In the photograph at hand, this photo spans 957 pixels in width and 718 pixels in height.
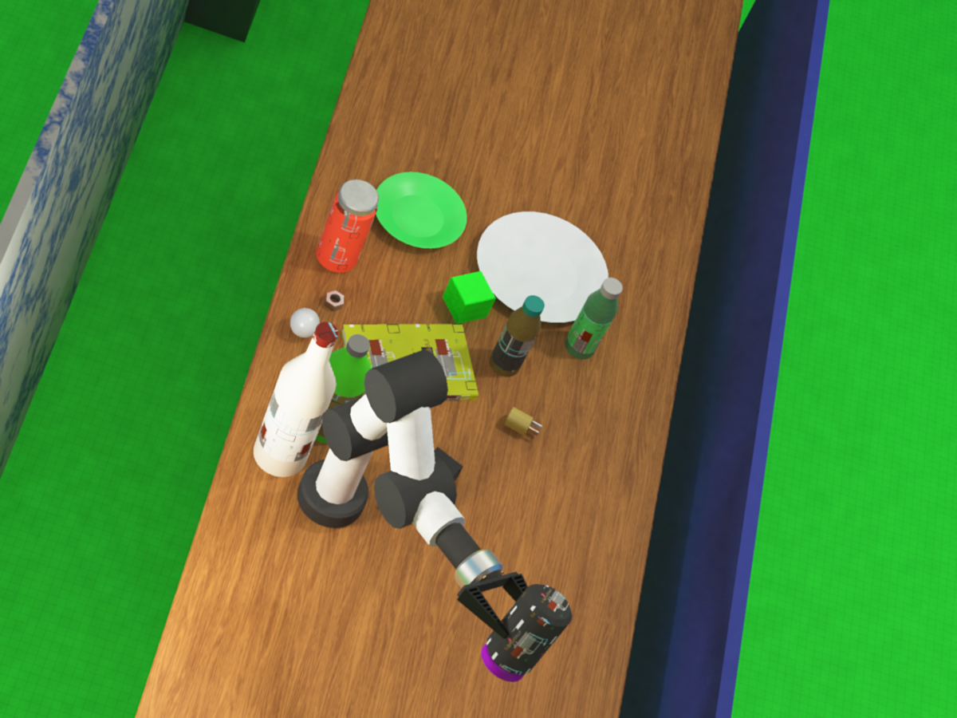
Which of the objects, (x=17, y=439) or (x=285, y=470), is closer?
(x=285, y=470)

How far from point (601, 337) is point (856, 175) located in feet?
5.31

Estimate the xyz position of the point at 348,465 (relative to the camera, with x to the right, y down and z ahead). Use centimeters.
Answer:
(-17.4, 14.2, 296.6)

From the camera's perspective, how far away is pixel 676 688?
9.900ft

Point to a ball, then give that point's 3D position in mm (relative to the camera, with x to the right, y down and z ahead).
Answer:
(304,322), at (-251, -52, 3200)

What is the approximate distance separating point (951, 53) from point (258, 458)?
2569 mm

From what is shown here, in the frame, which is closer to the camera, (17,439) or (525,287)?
(525,287)

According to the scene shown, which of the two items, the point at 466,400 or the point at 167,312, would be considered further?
the point at 167,312

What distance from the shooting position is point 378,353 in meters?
3.24

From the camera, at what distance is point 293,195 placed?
4.30 meters

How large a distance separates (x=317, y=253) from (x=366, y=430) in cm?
50.6

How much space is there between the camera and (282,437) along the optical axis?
9.875 ft

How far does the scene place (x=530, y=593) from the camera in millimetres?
2702

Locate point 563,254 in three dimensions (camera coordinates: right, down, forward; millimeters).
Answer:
(132, -163, 3455)

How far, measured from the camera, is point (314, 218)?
11.038 feet

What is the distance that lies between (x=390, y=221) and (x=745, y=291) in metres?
0.56

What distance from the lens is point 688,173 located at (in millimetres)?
3634

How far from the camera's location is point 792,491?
422.9 centimetres

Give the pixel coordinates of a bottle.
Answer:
(297, 407)
